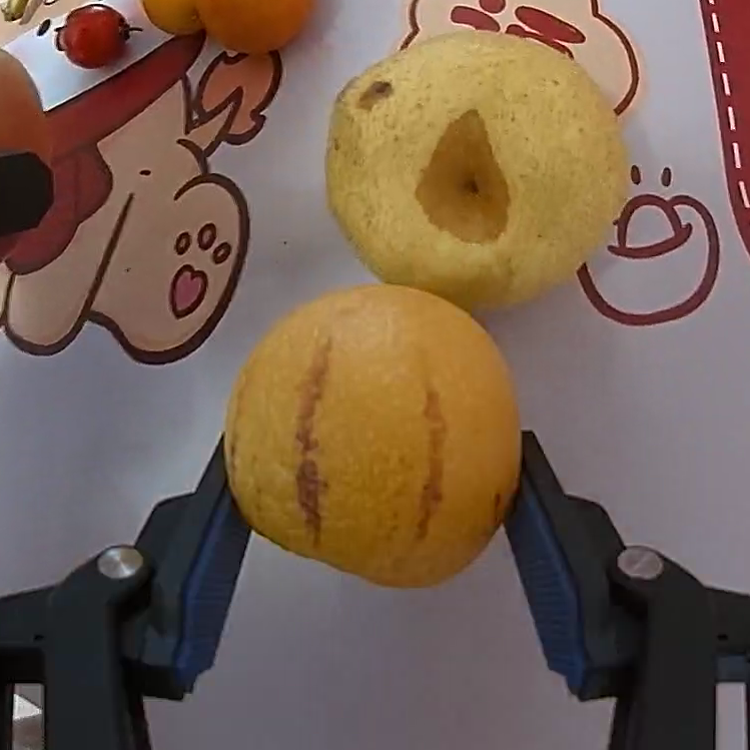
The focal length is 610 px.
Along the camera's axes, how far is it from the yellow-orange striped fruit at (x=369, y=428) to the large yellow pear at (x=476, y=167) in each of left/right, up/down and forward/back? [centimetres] right by 2.2 centimetres / up by 4.6 centimetres / forward by 3.9 centimetres
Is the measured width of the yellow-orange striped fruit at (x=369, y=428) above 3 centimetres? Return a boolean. true
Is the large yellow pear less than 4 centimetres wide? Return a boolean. false
